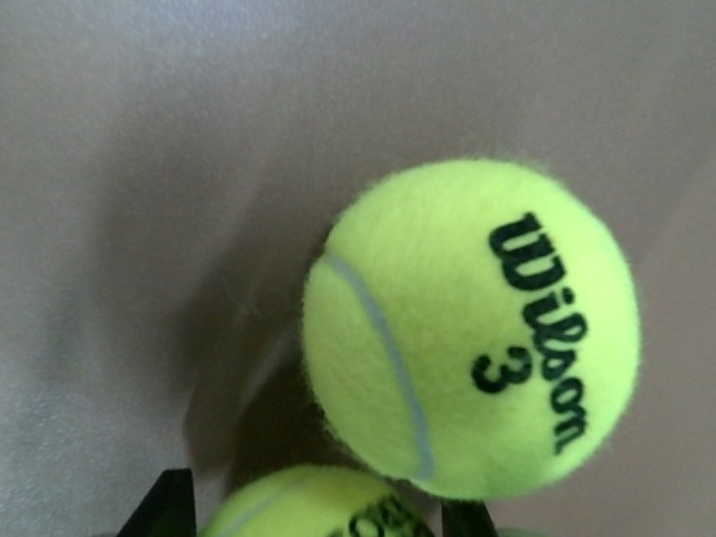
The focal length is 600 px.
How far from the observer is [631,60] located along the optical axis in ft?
0.50

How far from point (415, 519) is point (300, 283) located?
62 millimetres

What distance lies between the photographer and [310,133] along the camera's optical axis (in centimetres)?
14.1

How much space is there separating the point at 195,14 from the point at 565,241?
3.58 inches

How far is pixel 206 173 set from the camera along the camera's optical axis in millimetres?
139

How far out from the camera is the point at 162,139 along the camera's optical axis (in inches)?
5.32

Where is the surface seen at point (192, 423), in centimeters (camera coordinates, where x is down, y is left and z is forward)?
(4.1, 4.4, 15.6)

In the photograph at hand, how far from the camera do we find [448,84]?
144mm

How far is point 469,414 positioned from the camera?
0.10 meters

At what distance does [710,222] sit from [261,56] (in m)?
0.13

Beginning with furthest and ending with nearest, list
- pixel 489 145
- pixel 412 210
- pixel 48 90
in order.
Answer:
pixel 489 145 → pixel 48 90 → pixel 412 210

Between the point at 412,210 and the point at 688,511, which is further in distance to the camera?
the point at 688,511

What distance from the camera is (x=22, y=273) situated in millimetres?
137

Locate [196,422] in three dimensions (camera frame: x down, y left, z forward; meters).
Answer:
(0.040, 0.042, 0.156)

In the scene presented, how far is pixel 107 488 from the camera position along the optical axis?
156 mm

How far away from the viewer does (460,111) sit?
14.6 centimetres

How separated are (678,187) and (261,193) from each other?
11.4cm

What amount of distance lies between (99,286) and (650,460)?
172mm

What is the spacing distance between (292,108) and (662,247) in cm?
11.0

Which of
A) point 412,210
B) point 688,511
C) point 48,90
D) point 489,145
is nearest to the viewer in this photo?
point 412,210

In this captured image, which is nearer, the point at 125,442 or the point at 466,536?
the point at 466,536

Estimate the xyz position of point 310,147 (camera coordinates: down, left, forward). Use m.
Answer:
(-0.029, 0.011, 0.142)

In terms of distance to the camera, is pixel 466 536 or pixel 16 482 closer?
pixel 466 536
